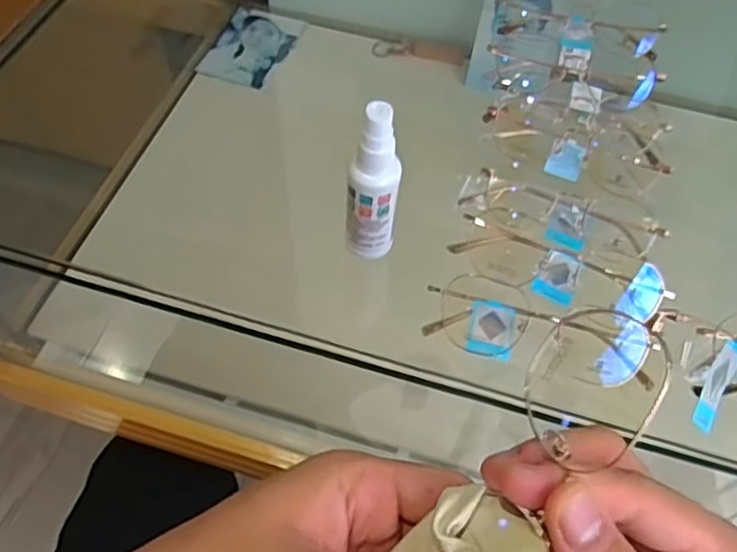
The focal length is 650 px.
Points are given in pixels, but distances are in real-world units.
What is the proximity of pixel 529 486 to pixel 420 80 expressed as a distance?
67.0cm

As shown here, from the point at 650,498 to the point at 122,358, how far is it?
24.37 inches

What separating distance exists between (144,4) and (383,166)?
56.5cm

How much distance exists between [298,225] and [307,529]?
1.755 feet

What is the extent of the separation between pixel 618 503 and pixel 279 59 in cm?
72.3

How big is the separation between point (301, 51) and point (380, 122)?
0.541 meters

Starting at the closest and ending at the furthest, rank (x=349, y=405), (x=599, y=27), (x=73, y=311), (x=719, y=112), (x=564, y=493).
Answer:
(x=564, y=493) → (x=599, y=27) → (x=719, y=112) → (x=73, y=311) → (x=349, y=405)

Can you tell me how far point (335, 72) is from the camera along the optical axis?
2.649 ft

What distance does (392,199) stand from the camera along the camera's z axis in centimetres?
36.9

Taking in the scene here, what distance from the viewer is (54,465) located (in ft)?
3.982

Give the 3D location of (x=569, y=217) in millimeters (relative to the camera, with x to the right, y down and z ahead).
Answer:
(134, -40, 433)

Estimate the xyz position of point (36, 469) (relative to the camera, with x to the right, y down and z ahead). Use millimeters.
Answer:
(-599, 348, 1213)

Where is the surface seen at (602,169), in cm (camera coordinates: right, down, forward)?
(16.4, -7.5, 45.1)

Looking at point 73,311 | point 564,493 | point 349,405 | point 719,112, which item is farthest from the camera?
point 349,405

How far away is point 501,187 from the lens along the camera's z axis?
442 mm

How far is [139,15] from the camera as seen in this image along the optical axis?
0.766 meters

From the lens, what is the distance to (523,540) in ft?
0.711

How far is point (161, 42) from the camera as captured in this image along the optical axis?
79.7cm

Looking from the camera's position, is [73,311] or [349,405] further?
[349,405]

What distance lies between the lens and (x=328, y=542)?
0.235 meters

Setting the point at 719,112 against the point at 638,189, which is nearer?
the point at 638,189

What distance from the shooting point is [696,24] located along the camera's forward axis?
62.4 centimetres

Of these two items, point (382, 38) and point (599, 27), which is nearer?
point (599, 27)
